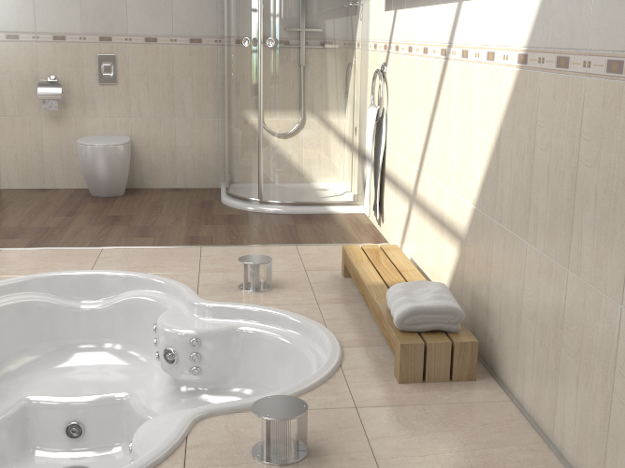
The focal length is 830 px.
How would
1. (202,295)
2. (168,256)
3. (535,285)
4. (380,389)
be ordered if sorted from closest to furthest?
1. (535,285)
2. (380,389)
3. (202,295)
4. (168,256)

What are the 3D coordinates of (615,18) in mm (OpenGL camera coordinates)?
(700, 499, -1901)

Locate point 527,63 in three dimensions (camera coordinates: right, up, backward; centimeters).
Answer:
(64, 51, -245)

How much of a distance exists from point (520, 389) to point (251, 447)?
86cm

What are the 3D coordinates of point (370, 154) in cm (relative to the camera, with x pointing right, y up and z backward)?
(32, 44, -456)

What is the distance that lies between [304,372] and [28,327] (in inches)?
53.7

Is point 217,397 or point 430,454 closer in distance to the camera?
point 430,454

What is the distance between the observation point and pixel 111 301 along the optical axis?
380cm

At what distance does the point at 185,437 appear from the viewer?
2.31 meters

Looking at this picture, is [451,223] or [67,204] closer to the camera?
[451,223]

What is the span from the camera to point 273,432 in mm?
2166

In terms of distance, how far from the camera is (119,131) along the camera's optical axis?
586 cm

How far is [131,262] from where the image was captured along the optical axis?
406 cm

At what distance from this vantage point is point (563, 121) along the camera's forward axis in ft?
7.19

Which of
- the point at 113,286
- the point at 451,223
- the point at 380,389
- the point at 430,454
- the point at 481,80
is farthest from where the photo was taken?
the point at 113,286

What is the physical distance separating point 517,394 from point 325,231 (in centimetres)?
233

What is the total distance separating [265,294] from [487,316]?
1096 mm

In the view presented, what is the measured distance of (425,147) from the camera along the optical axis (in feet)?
12.1

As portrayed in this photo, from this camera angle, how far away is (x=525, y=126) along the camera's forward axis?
8.11ft

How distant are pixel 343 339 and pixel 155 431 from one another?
2.84 feet

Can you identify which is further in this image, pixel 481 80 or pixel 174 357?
pixel 174 357

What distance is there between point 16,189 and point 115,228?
1.49m

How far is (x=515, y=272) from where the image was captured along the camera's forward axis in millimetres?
2561
